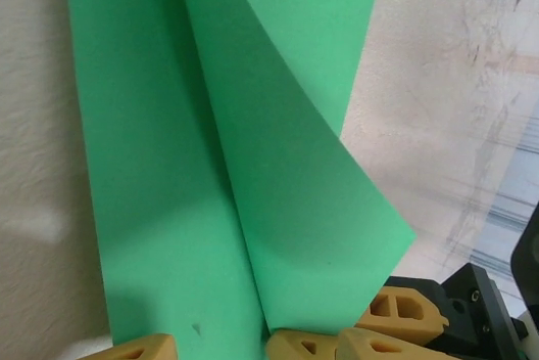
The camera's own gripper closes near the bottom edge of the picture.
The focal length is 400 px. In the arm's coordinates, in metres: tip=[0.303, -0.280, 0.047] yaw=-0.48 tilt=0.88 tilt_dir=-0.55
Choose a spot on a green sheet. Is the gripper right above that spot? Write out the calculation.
Green sheet: pixel (244, 229)
Where the gripper would land: (180, 298)
Error right in the image ≈ 0.023 m
Error up in the image ≈ 0.013 m
Image right, in the arm's axes = (cos(yaw), sin(yaw)) = (cos(-0.48), sin(-0.48)) = (0.887, -0.462)
Image up, in the arm's axes = (-sin(yaw), cos(yaw)) = (0.462, 0.887)
Move = error right × image right + error up × image up = 0.023 × (0.887, -0.462) + 0.013 × (0.462, 0.887) = (0.026, 0.001) m
Goal = tip + move = (0.303, -0.280) + (0.026, 0.001) = (0.329, -0.279) m
Distance to move = √(0.026² + 0.001²) = 0.026 m
Lined up (within 0.02 m)? 0.026 ≥ 0.02, so no
